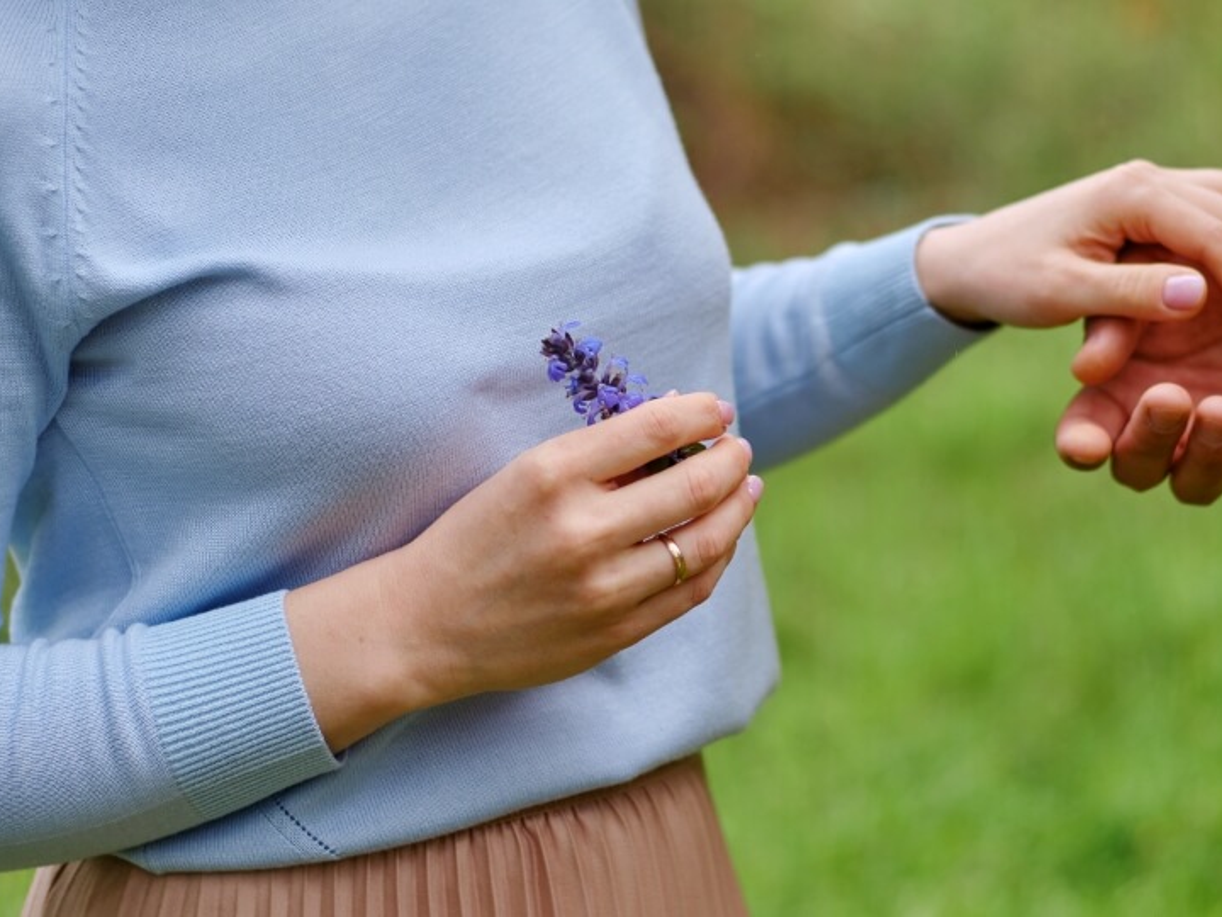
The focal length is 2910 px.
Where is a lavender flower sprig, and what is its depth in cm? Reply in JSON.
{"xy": [599, 384], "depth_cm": 95.9}
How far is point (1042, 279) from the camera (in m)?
1.142
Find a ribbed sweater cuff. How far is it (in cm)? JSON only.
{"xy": [231, 705], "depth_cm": 94.7}
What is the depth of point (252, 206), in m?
0.956
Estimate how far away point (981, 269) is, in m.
1.155
